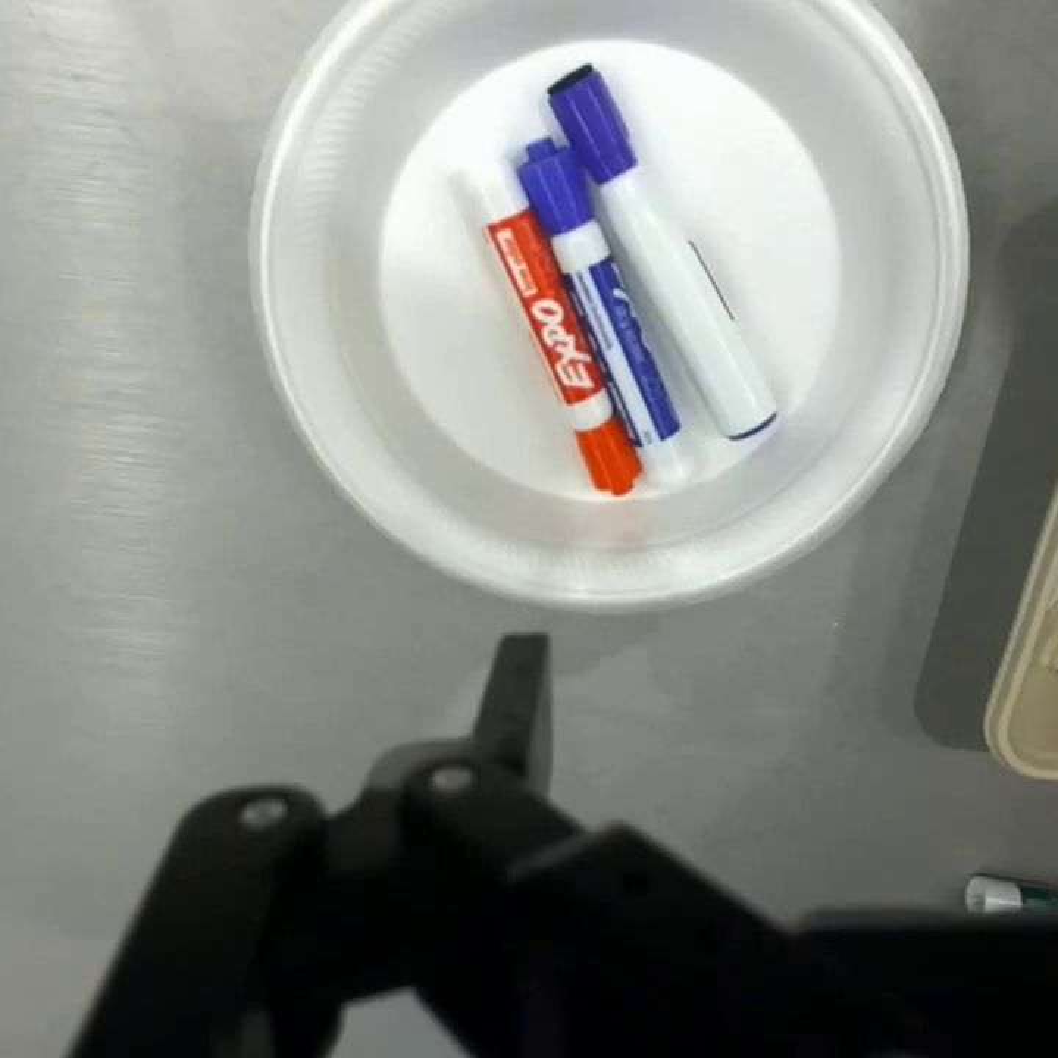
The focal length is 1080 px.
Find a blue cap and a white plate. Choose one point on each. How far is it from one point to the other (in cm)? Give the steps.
Blue cap: pixel (581, 93), depth: about 32.2 cm
White plate: pixel (776, 105), depth: about 33.6 cm
Difference across the image: about 6.0 cm
Depth difference = 33.6 - 32.2 = 1.4 cm
Distance = sqrt(difference across the image^2 + depth difference^2) = sqrt(6.0^2 + 1.4^2) = 6.2 cm
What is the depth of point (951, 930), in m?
0.10
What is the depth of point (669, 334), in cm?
35.4
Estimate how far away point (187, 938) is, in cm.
9.1
